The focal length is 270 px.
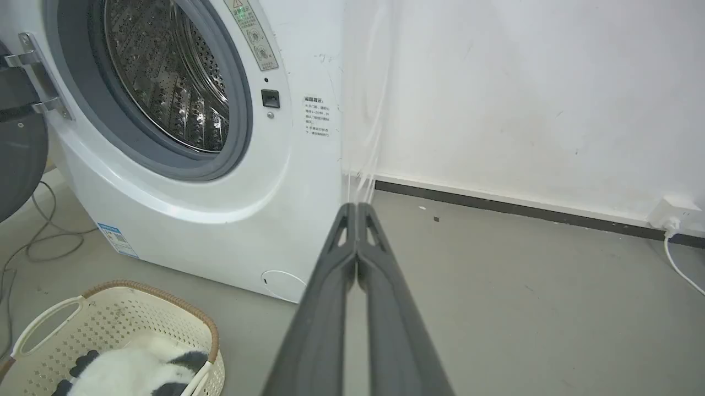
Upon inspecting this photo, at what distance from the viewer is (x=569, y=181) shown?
2.619 ft

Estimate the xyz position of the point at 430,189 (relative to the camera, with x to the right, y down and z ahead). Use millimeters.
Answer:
(276, -24, 927)

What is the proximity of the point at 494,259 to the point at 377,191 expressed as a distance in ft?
1.453

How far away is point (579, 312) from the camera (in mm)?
632

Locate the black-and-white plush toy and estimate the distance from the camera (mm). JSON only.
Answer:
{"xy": [135, 371], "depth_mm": 413}

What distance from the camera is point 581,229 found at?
0.858m

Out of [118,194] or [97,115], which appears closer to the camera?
[97,115]

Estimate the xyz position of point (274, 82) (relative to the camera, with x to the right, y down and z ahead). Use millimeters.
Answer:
(-92, -140, 329)

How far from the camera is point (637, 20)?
55.1 centimetres

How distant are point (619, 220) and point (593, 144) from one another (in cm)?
29.9

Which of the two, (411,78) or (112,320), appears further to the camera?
(411,78)

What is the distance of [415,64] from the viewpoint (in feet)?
2.370

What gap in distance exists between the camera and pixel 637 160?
28.17 inches

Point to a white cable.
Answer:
(673, 223)

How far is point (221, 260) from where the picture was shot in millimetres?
574

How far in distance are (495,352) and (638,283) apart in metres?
0.503

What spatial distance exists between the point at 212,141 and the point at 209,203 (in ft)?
0.452

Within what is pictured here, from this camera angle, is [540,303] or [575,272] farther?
[575,272]

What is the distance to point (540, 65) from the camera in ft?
2.141
